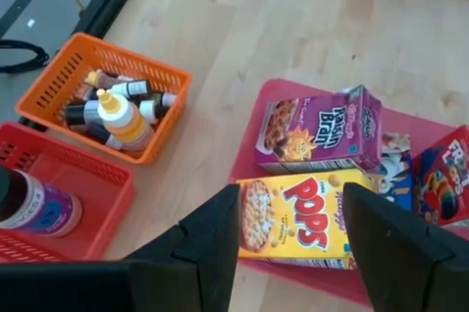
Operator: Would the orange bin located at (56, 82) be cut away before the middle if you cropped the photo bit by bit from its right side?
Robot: No.
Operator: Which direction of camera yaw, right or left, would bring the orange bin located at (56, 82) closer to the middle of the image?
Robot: Left.
